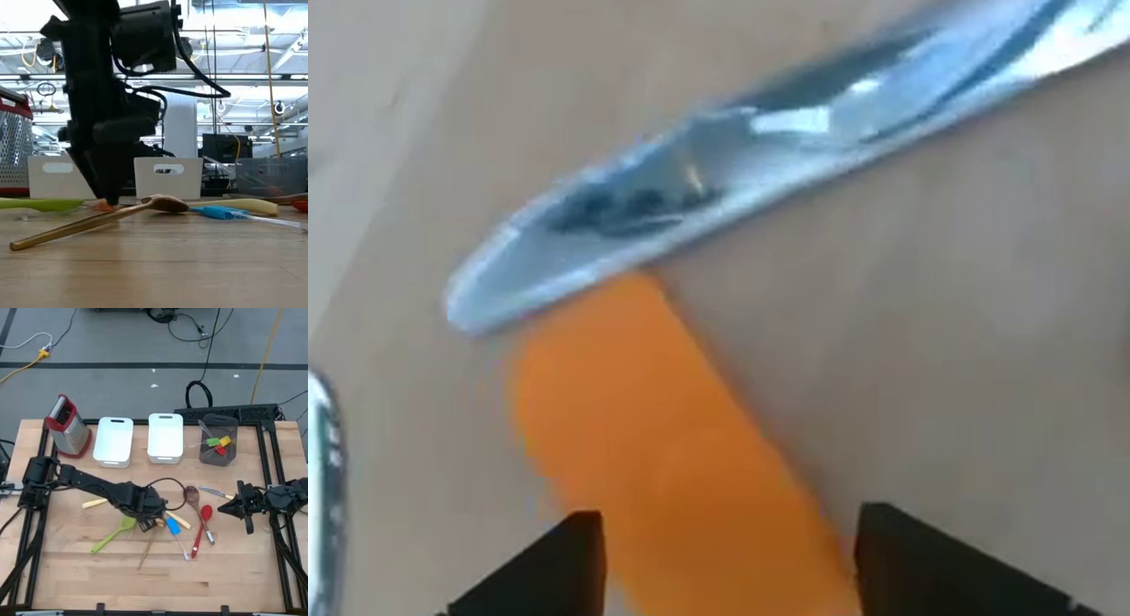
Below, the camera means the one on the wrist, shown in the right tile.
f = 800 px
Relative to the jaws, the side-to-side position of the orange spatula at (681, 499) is 6 millimeters left.
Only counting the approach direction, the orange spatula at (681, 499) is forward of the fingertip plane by 7 millimeters.
